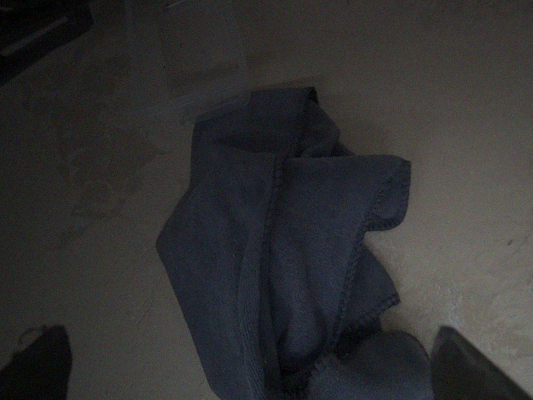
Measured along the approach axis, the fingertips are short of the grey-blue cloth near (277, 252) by 10.9 centimetres.
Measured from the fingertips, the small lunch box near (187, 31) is 30.2 centimetres away.
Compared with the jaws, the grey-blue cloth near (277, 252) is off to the right.
